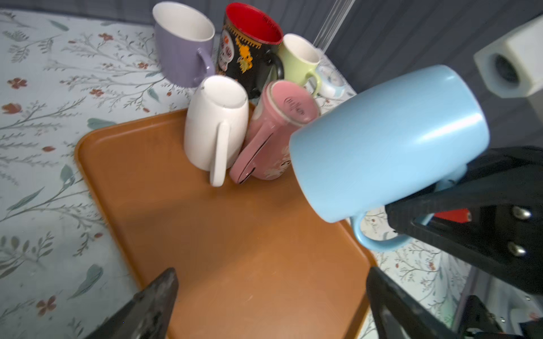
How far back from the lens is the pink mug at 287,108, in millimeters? Maybe 235 mm.
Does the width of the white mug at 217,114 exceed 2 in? yep
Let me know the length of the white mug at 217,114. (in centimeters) Roughly 12.0 cm at its longest.
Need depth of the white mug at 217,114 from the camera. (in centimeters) The camera is 21.0 cm from the white mug at 217,114.
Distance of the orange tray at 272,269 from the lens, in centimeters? Looks like 24.5 cm.
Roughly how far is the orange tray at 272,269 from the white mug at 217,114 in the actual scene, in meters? roughly 0.190 m
